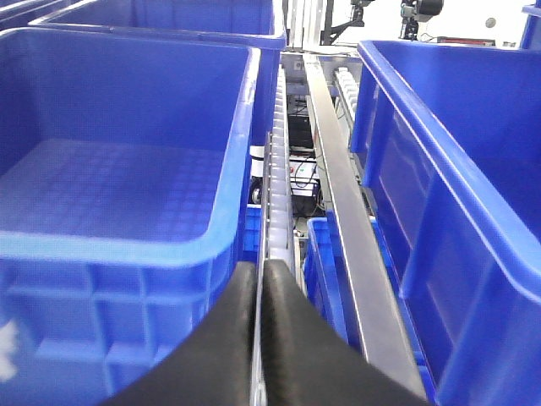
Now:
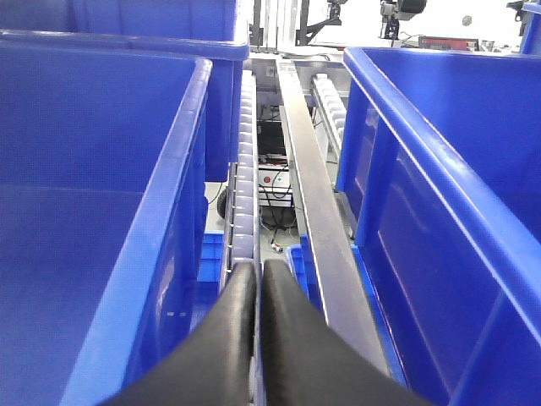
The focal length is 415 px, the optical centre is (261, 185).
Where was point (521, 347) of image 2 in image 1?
[447, 201]
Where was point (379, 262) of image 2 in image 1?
[380, 196]
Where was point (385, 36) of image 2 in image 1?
[405, 37]
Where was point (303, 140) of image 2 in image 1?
[325, 116]
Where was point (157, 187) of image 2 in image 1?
[238, 117]
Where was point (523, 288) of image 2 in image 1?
[441, 159]
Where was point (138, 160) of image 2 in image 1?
[200, 125]
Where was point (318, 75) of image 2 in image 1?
[339, 69]
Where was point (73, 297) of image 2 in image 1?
[163, 212]
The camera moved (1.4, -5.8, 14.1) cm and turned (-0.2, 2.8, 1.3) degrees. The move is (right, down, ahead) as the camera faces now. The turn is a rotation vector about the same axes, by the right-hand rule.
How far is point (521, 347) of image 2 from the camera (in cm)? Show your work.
Match in image 1: (447, 201)
Lens distortion: small
With the camera's turn undone = (447, 201) rotated by (0.2, -2.8, -1.3) degrees = (423, 195)
Disparity in y = 195 - 347 = -152 px
Pixels from centre = 195 - 185 = 10 px
Depth = (focal length * move down - pixels from centre * move ahead) / disparity = (415 * (-5.8) - 10 * 14.1) / (-152) = (-2407 - 141) / (-152) = -2548 / (-152) = 16.8 cm
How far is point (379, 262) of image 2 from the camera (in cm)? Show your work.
Match in image 1: (380, 196)
Lens distortion: small
With the camera's turn undone = (380, 196) rotated by (0.2, -2.8, -1.3) degrees = (359, 192)
Disparity in y = 192 - 262 = -70 px
Pixels from centre = 192 - 185 = 7 px
Depth = (focal length * move down - pixels from centre * move ahead) / disparity = (415 * (-5.8) - 7 * 14.1) / (-70) = (-2407 - 98.7) / (-70) = -2505.7 / (-70) = 35.8 cm
